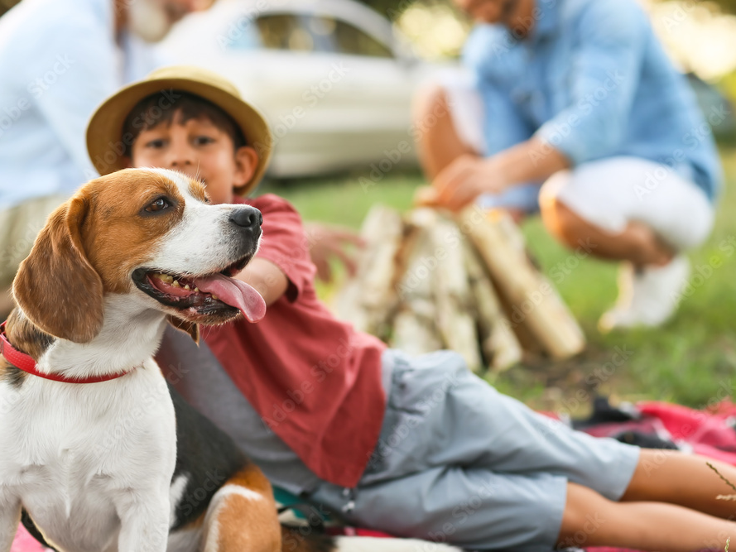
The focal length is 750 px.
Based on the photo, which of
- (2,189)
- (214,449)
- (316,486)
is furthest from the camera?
(2,189)

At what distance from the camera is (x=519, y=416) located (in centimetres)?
241

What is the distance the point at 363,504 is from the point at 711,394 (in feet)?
7.54

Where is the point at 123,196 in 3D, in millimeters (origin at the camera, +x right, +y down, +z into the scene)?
(-549, -179, 1683)

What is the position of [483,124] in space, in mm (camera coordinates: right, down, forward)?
(819, -1072, 5362)

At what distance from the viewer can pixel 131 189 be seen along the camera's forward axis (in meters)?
1.70

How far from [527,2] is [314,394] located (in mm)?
3317

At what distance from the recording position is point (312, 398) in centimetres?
223

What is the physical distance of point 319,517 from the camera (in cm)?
233

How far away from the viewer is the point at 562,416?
3358 mm

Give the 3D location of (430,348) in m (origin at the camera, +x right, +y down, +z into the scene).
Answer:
(0.35, 0.40, 4.24)

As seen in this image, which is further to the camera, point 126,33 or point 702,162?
point 702,162

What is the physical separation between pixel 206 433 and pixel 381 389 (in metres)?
0.62

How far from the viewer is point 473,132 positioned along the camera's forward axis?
539 centimetres

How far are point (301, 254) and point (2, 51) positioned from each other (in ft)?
7.03

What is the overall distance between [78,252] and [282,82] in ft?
26.7

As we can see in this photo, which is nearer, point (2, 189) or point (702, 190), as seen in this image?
point (2, 189)

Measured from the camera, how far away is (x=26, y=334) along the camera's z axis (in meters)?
1.67

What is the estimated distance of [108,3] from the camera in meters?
3.61

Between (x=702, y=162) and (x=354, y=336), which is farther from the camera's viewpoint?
(x=702, y=162)

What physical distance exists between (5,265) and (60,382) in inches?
81.5

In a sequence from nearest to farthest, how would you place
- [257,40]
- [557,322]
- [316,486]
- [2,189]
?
[316,486] < [2,189] < [557,322] < [257,40]

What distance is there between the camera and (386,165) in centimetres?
1165
